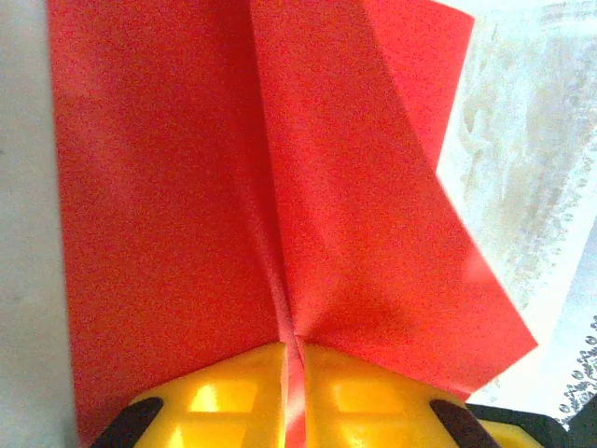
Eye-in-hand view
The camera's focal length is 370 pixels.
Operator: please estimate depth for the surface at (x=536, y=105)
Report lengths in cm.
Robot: About 18.5 cm from the camera.
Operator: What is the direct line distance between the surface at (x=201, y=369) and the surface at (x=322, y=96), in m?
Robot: Around 0.065 m.
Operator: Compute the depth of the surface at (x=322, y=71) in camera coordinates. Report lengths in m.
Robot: Close to 0.082 m.
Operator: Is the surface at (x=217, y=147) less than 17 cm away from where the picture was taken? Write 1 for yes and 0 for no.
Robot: 1
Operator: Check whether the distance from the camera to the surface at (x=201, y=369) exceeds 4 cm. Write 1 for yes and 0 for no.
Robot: 1
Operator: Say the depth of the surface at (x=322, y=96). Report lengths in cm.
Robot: Roughly 8.4 cm.
